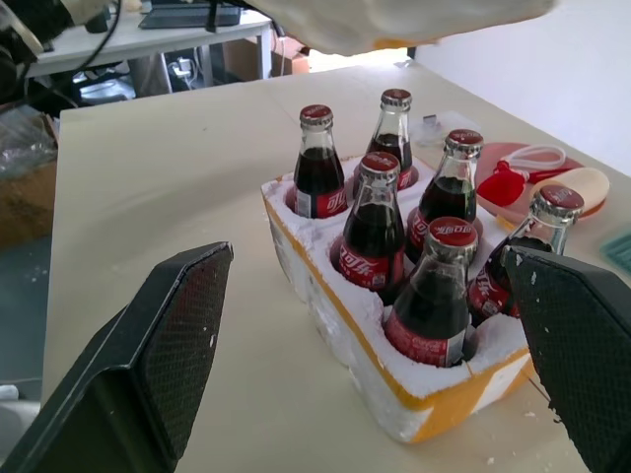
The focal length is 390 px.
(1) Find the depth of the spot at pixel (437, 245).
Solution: 21.3cm
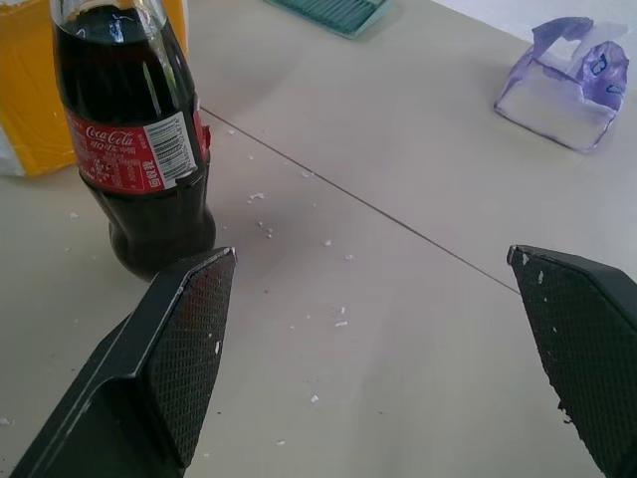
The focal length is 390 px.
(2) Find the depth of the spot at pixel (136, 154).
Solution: 15.6cm
